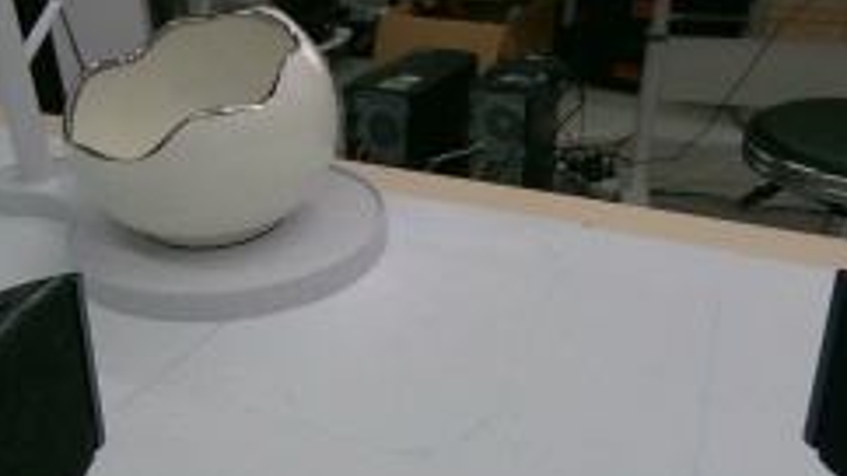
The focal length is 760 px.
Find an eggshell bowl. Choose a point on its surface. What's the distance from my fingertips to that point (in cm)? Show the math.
Where the fingertips would meet: at (430, 316), depth ≈ 11.2 cm
Eggshell bowl: at (152, 155), depth ≈ 31.9 cm
Ahead = object depth - fingertip depth = 31.9 - 11.2 = 20.7 cm
Right of the fingertips ≈ -10.0 cm
Down from the fingertips ≈ -5.5 cm
Distance = sqrt(ahead^2 + right^2 + down^2) = sqrt(20.7^2 + (-10.0)^2 + (-5.5)^2) = 23.6 cm
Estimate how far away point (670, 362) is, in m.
0.303
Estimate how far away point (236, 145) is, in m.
0.323
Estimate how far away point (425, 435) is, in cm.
27.1
